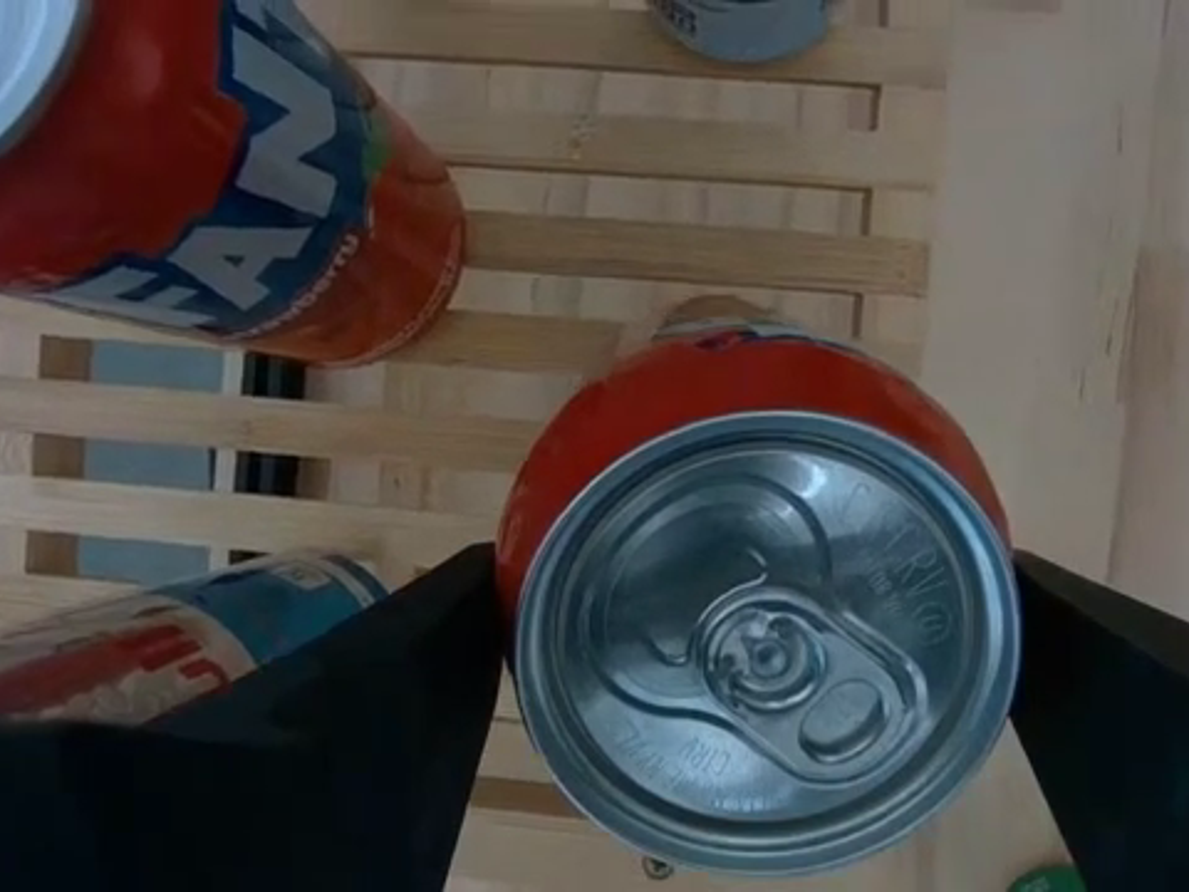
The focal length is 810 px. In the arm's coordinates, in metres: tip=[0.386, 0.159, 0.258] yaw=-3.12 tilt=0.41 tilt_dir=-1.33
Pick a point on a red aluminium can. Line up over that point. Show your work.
Red aluminium can: at (749, 618)
Going straight down, the gripper lands at: (768, 594)
Gap right in the picture ≈ -0.002 m
Gap up in the picture ≈ 0.000 m
Picture right, in the arm's axes = (cos(yaw), sin(yaw)) = (cos(-3.12), sin(-3.12)) = (-1.000, -0.022)
Picture up, in the arm's axes = (-sin(yaw), cos(yaw)) = (0.022, -1.000)
Move = gap right × picture right + gap up × picture up = -0.002 × (-1.000, -0.022) + 0.000 × (0.022, -1.000) = (0.002, 0.000) m
Goal = tip + move = (0.386, 0.159) + (0.002, 0.000) = (0.388, 0.159) m
Distance to move = √(0.002² + 0.000²) = 0.002 m
Lined up already (within 0.02 m)? 0.002 < 0.02, so yes
